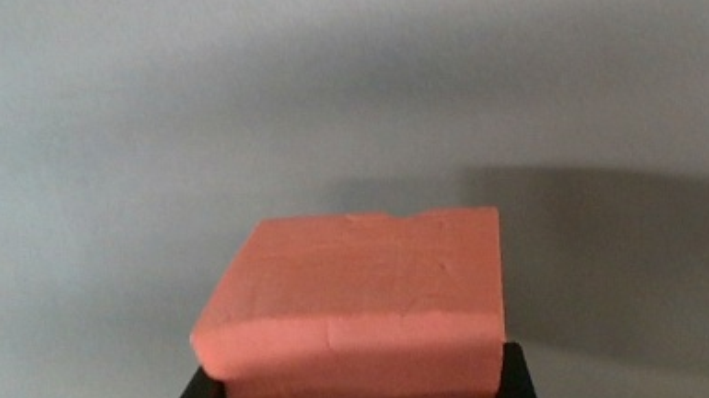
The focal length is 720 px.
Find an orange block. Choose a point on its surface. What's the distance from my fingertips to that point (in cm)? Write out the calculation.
Where the fingertips would meet: at (366, 376), depth ≈ 16.4 cm
Orange block: at (348, 330), depth ≈ 12.9 cm
Ahead = object depth - fingertip depth = 12.9 - 16.4 = -3.5 cm
Right of the fingertips ≈ -0.1 cm
Down from the fingertips ≈ -2.1 cm
Total distance = sqrt(ahead^2 + right^2 + down^2) = sqrt((-3.5)^2 + (-0.1)^2 + (-2.1)^2) = 4.1 cm
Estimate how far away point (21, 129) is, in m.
0.348
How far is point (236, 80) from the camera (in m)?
0.276
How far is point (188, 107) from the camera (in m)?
0.292
